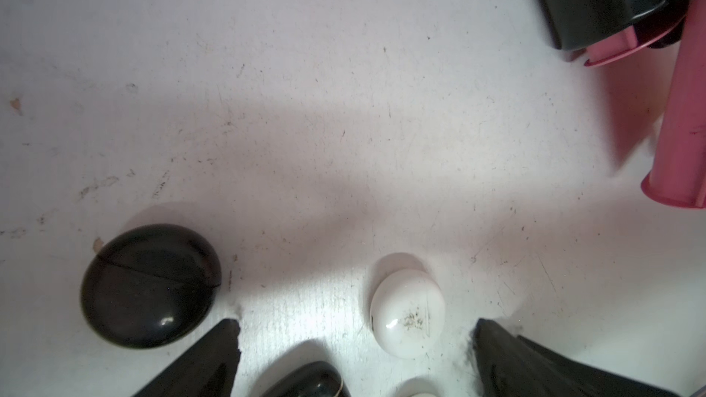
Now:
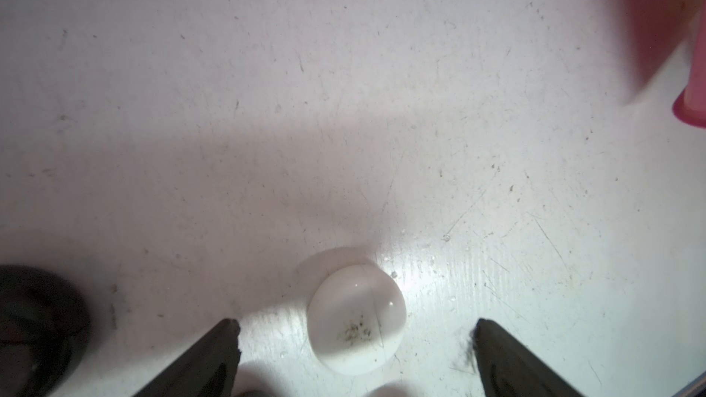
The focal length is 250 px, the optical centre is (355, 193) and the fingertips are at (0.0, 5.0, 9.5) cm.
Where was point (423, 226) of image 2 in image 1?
[458, 247]
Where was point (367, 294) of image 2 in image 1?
[423, 291]
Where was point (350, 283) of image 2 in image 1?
[409, 281]
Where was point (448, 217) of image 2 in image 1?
[476, 243]
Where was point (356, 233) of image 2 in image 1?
[410, 244]
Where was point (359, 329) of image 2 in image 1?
[414, 318]
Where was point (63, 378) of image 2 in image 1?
[203, 320]
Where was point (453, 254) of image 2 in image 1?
[477, 274]
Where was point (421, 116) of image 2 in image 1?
[465, 162]
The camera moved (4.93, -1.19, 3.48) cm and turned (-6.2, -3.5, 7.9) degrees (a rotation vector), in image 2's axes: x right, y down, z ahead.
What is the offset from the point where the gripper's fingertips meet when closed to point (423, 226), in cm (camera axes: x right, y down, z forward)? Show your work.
Same point in image 1: (458, 247)
Lens distortion: small
Without the rotation = (458, 247) rotated by (6.2, 3.5, -7.9) degrees = (479, 205)
Parallax in x = 479 - 423 = 56 px
Pixels from centre = 479 - 355 = 124 px
Depth = (focal length × move right - pixels from centre × move ahead) / parallax = (250 × 4.93 - 124 × 3.48) / 56 = (1232.5 - 431.52) / 56 = 800.98 / 56 = 14.3 cm
Right of the camera = (x - centre x) × depth / focal length = (423 - 355) × 14.3 / 250 = 3.9 cm
Down from the camera = (y - centre y) × depth / focal length = (226 - 193) × 14.3 / 250 = 1.9 cm
Offset = (right, down, depth) - fingertips = (3.9, 1.9, 14.3) - (0.0, 5.0, 9.5) = (3.9, -3.1, 4.8) cm
Between the fingers? no
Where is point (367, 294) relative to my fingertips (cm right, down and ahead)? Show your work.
Same point in image 1: (423, 291)
Lens distortion: small
Without the rotation = (423, 291) rotated by (6.2, 3.5, -7.9) degrees = (448, 252)
Parallax in x = 448 - 367 = 81 px
Pixels from centre = 448 - 355 = 93 px
Depth = (focal length × move right - pixels from centre × move ahead) / parallax = (250 × 4.93 - 93 × 3.48) / 81 = (1232.5 - 323.64) / 81 = 908.86 / 81 = 11.2 cm
Right of the camera ≈ 0.5 cm
Down from the camera ≈ 4.2 cm
Offset = (right, down, depth) - fingertips = (0.5, 4.2, 11.2) - (0.0, 5.0, 9.5) = (0.5, -0.8, 1.7) cm
Between the fingers? no
